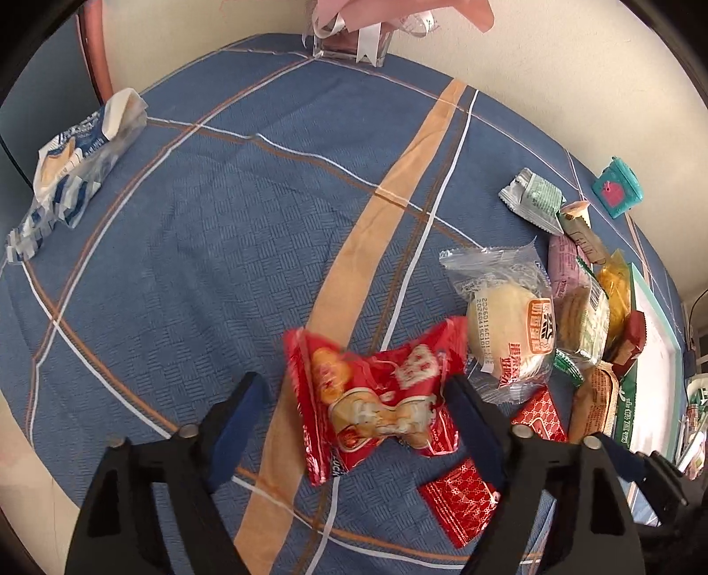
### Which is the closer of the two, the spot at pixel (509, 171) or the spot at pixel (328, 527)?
spot at pixel (328, 527)

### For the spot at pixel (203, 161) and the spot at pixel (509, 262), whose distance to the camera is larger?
spot at pixel (203, 161)

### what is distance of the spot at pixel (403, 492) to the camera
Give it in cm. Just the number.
12.1

